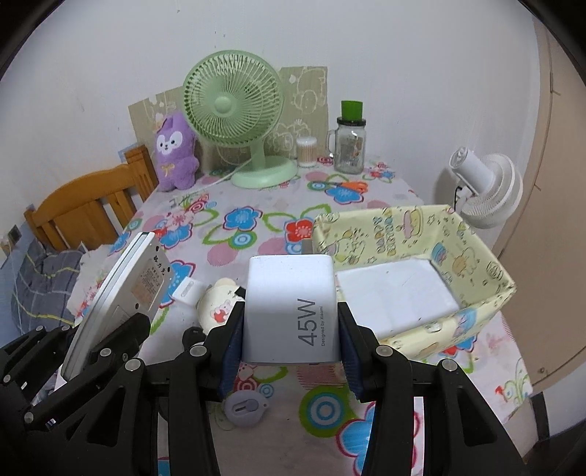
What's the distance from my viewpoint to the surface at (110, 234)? 71.5 centimeters
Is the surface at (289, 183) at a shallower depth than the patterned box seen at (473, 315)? no
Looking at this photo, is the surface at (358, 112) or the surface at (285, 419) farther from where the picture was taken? the surface at (358, 112)
